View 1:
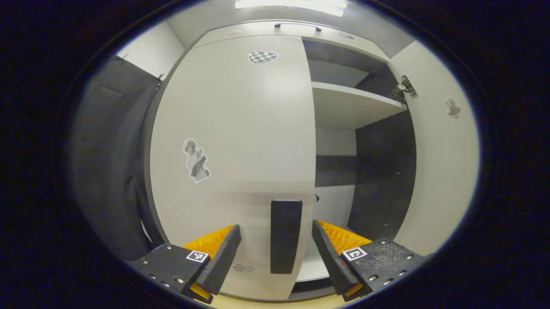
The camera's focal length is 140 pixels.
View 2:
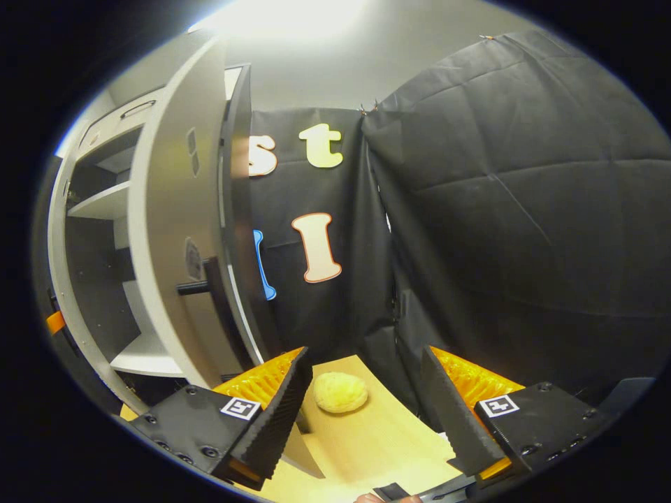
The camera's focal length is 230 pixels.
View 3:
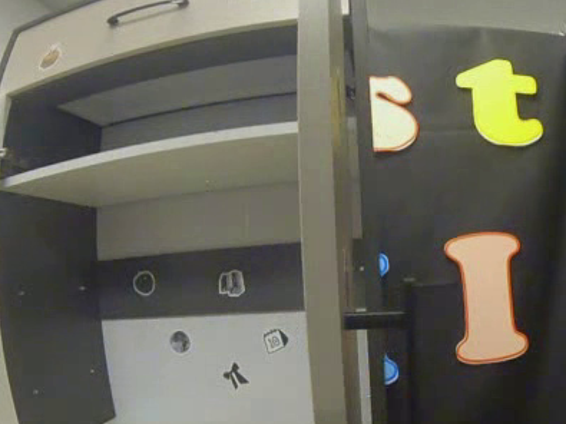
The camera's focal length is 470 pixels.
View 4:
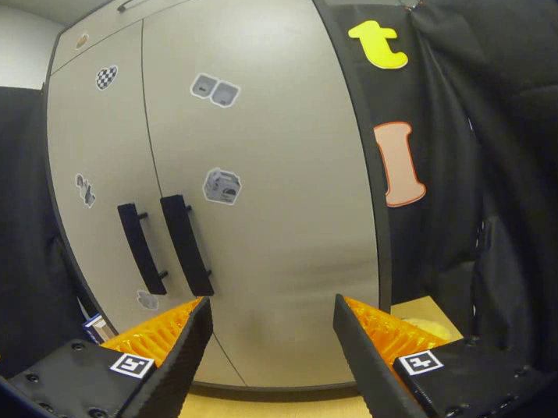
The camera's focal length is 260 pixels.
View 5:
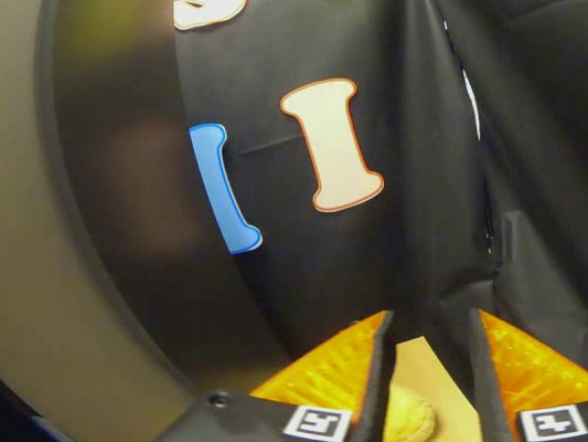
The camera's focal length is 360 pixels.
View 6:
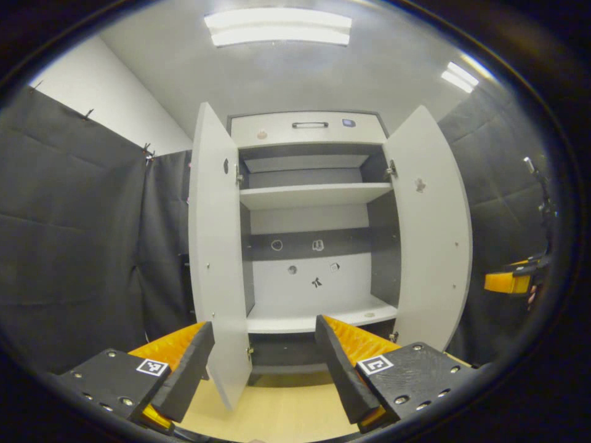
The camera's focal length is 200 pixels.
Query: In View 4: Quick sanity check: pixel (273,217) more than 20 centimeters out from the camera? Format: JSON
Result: {"value": true}
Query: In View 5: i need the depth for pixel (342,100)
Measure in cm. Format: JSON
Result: {"value_cm": 74.4}
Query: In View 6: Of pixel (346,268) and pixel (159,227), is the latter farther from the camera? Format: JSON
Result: {"value": true}
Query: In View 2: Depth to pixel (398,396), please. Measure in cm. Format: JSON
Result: {"value_cm": 86.7}
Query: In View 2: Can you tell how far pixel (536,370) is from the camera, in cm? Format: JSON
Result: {"value_cm": 35.1}
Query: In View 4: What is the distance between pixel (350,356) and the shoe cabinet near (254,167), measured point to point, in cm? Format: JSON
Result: {"value_cm": 22.3}
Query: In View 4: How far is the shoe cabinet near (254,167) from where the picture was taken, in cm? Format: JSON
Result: {"value_cm": 26.9}
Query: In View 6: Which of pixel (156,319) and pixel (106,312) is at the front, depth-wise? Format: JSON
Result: {"value": "pixel (106,312)"}
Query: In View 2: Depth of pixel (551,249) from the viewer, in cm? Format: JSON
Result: {"value_cm": 32.9}
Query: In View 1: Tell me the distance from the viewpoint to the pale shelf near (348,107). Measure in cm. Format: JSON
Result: {"value_cm": 27.1}
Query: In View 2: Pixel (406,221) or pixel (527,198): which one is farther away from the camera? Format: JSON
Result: {"value": "pixel (406,221)"}
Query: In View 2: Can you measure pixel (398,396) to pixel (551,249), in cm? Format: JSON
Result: {"value_cm": 100.9}
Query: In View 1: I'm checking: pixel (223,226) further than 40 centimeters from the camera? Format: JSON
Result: {"value": false}
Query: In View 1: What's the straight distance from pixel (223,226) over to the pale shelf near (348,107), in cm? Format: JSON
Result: {"value_cm": 36.3}
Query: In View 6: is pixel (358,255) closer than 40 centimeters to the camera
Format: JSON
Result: {"value": false}
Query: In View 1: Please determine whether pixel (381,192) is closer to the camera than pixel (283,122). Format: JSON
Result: {"value": false}
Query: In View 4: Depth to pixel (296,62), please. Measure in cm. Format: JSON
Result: {"value_cm": 23.4}
